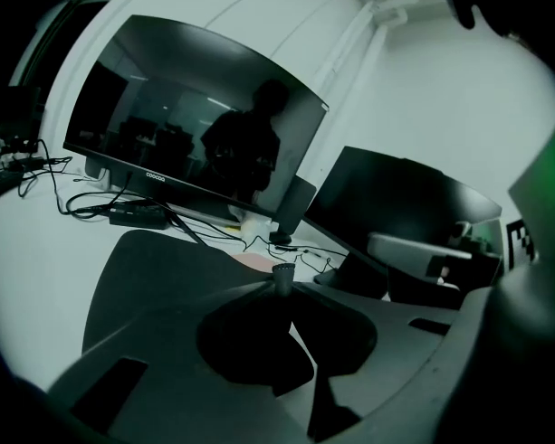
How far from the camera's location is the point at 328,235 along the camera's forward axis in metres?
0.41

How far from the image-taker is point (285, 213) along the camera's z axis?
1.745 feet

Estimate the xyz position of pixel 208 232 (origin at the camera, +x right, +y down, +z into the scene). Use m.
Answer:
(-0.186, 0.030, 0.348)

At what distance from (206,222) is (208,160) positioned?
18.4cm

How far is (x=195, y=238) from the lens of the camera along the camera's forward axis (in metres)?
0.29

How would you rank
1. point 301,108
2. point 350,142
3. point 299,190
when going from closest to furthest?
point 301,108 → point 299,190 → point 350,142

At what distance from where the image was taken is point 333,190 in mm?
427

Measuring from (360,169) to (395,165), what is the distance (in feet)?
0.35

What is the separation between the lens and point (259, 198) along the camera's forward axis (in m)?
0.34

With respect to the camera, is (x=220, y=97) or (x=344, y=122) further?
(x=344, y=122)

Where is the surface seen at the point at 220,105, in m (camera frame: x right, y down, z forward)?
(-0.119, -0.241, 0.218)

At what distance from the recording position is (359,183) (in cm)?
37.2

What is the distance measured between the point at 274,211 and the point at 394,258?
309mm

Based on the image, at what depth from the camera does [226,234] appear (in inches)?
14.81

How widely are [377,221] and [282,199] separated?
26.4 centimetres

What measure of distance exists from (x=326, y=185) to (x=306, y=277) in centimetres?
30.8

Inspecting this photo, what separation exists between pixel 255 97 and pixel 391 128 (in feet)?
2.54

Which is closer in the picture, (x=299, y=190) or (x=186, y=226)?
(x=186, y=226)

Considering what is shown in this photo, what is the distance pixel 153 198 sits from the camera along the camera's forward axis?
0.31m

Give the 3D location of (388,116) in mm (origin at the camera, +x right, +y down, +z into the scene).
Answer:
(640, -608, 525)

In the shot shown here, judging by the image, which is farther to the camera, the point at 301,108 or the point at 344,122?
the point at 344,122

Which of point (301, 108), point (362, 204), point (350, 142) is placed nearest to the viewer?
point (301, 108)

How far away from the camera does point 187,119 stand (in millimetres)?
207
